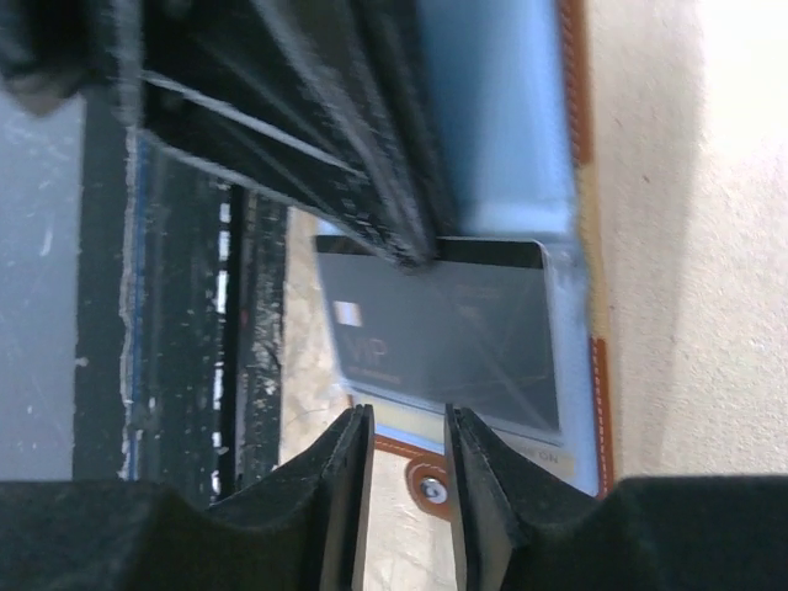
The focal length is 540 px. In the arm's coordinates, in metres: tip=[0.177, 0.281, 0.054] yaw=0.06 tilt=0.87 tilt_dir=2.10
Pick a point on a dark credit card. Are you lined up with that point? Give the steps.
Dark credit card: at (451, 333)
Spot straight below the gripper: (436, 385)
Gap right in the picture ≈ 0.008 m
Gap up in the picture ≈ 0.017 m
Picture right, in the arm's axes = (cos(yaw), sin(yaw)) = (cos(0.06), sin(0.06)) = (0.998, 0.060)
Picture up, in the arm's axes = (-sin(yaw), cos(yaw)) = (-0.060, 0.998)
Move = gap right * picture right + gap up * picture up = 0.008 * (0.998, 0.060) + 0.017 * (-0.060, 0.998) = (0.007, 0.017) m
New position = tip + move = (0.177, 0.281) + (0.007, 0.017) = (0.184, 0.298) m
Distance to move = sqrt(0.007^2 + 0.017^2) = 0.018 m
Lined up (within 0.02 m)? 0.018 < 0.02, so yes
